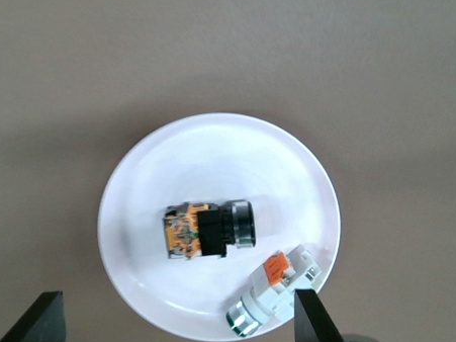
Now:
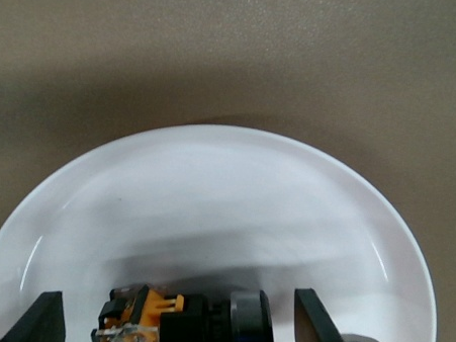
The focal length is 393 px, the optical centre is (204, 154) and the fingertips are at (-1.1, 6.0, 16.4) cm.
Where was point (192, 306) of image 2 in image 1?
[212, 208]
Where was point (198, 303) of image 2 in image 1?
[215, 207]
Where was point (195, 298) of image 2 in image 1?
[214, 205]
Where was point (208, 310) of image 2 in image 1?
[221, 211]
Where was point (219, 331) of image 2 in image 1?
[226, 218]
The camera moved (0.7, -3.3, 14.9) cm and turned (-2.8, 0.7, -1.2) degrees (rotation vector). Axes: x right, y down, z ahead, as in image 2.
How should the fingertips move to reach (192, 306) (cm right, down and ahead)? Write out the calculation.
Same point in image 1: (212, 208)
Lens distortion: small
With the camera's turn undone = (212, 208) rotated by (2.8, -0.7, 1.2) degrees = (206, 189)
Disparity in y = 189 − 306 = -117 px
Pixels from centre = 189 − 154 = 35 px
Depth = (focal length × move down − pixels from centre × move ahead) ÷ disparity = (393 × (-3.3) − 35 × 14.9) ÷ (-117) = (-1296.9 − 521.5) ÷ (-117) = -1818.4 ÷ (-117) = 15.5 cm
Right of the camera = (x − centre x) × depth ÷ focal length = (192 − 204) × 15.5 ÷ 393 = -0.5 cm
Down from the camera = (y − centre y) × depth ÷ focal length = (306 − 154) × 15.5 ÷ 393 = 6.0 cm
From the fingertips = (right, down, depth) − fingertips = (-0.5, 6.0, 15.5) − (-1.1, 6.0, 16.4) = (0.6, 0.0, -0.9) cm
Between the fingers? yes
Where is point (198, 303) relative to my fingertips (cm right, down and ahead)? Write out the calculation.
Same point in image 1: (215, 207)
Lens distortion: small
With the camera's turn undone = (215, 207) rotated by (2.8, -0.7, 1.2) degrees = (209, 188)
Disparity in y = 188 − 303 = -115 px
Pixels from centre = 188 − 154 = 34 px
Depth = (focal length × move down − pixels from centre × move ahead) ÷ disparity = (393 × (-3.3) − 34 × 14.9) ÷ (-115) = (-1296.9 − 506.6) ÷ (-115) = -1803.5 ÷ (-115) = 15.7 cm
Right of the camera = (x − centre x) × depth ÷ focal length = (198 − 204) × 15.7 ÷ 393 = -0.2 cm
Down from the camera = (y − centre y) × depth ÷ focal length = (303 − 154) × 15.7 ÷ 393 = 6.0 cm
From the fingertips = (right, down, depth) − fingertips = (-0.2, 6.0, 15.7) − (-1.1, 6.0, 16.4) = (0.9, 0.0, -0.7) cm
Between the fingers? yes
